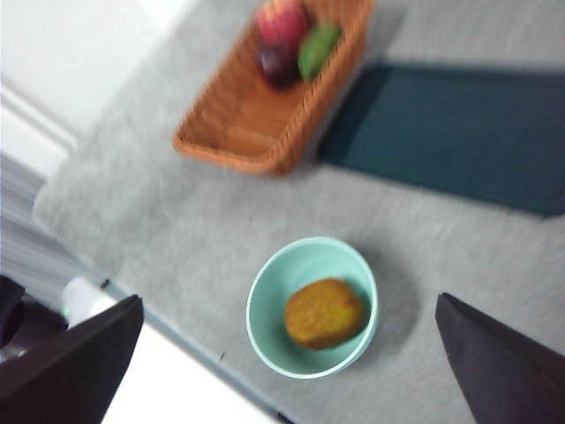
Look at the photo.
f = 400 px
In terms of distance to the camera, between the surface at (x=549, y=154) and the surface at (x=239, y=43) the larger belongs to the surface at (x=239, y=43).
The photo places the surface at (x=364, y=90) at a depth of 49cm.
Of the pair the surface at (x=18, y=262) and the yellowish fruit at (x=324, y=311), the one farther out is the surface at (x=18, y=262).
